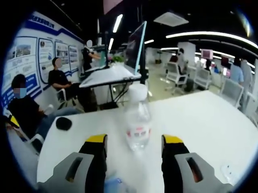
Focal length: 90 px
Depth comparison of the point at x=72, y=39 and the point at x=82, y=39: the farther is the point at x=82, y=39.
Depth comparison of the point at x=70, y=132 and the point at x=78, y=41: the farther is the point at x=78, y=41.
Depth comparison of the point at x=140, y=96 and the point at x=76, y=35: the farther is the point at x=76, y=35.
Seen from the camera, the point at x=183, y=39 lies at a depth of 11.4ft.
